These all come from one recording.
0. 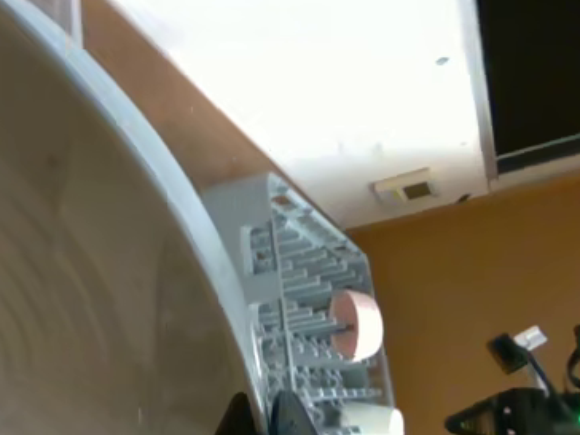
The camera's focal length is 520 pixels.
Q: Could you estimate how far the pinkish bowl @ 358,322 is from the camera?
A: 78.4 cm
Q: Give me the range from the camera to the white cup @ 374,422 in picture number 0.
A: 79.0 cm
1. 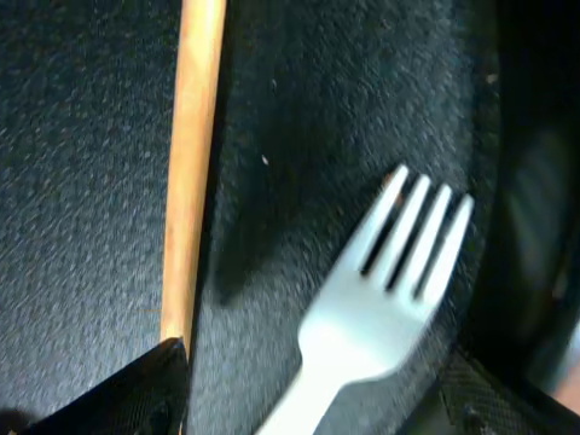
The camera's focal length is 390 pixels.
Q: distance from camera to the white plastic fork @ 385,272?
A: 8.9 cm
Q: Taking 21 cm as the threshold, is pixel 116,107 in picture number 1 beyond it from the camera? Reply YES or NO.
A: NO
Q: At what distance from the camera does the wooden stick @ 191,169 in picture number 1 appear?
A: 8.7 cm
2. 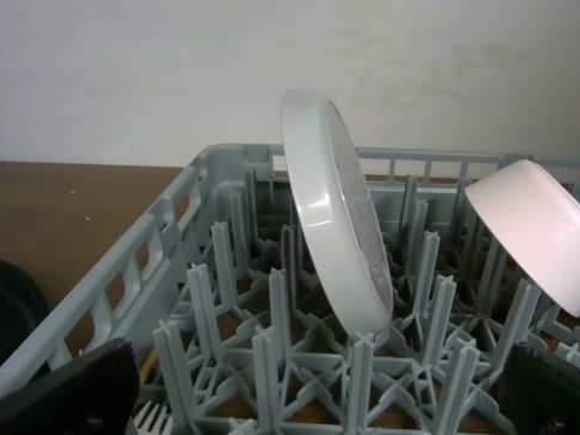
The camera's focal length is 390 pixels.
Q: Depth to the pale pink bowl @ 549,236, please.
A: 23.1 cm
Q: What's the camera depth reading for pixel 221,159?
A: 43.7 cm
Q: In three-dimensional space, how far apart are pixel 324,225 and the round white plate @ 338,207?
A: 1.2 cm
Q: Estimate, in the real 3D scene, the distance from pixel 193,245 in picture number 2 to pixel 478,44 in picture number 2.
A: 46.1 cm
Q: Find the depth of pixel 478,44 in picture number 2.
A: 51.8 cm
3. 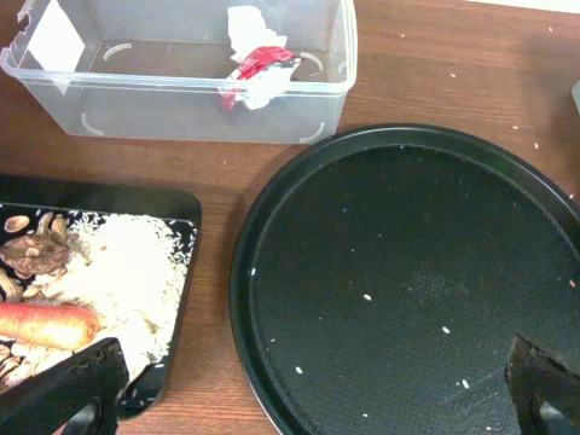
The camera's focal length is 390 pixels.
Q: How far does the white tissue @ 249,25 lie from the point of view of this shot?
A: 45.3 cm
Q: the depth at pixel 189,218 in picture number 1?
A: 9.1 cm
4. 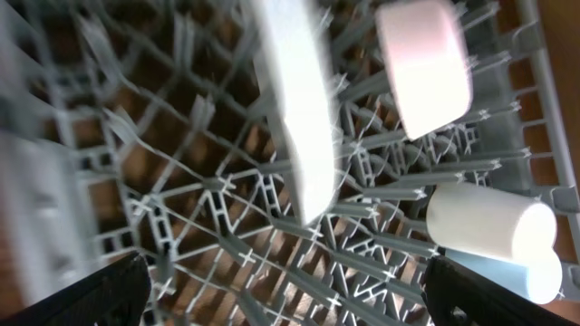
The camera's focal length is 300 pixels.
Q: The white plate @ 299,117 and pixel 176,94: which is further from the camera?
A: Pixel 176,94
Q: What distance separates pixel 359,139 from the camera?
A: 33.8 cm
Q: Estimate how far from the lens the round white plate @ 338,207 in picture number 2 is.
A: 20.5 cm
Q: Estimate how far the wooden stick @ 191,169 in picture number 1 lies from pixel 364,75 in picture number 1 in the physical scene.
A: 4.2 cm
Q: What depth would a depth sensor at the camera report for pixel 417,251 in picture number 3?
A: 37.5 cm
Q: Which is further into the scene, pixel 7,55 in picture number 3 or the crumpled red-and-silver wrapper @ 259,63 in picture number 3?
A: The crumpled red-and-silver wrapper @ 259,63 in picture number 3
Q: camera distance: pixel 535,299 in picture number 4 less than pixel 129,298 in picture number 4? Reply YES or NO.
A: NO
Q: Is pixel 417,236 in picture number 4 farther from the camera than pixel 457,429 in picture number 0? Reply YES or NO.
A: NO
